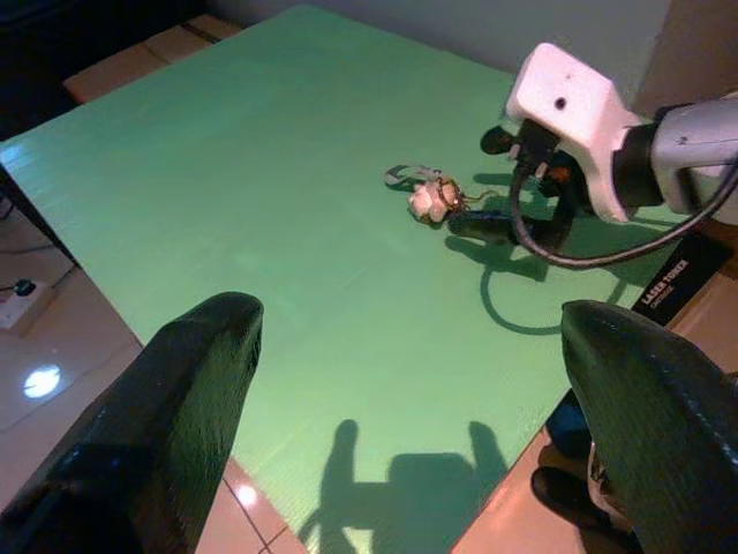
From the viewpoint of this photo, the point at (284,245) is 39 cm away.
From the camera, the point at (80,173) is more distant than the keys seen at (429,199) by 9 cm.
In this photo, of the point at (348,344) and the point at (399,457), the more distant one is the point at (348,344).
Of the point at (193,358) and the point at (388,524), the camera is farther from the point at (388,524).
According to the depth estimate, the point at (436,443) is 28 cm from the camera.
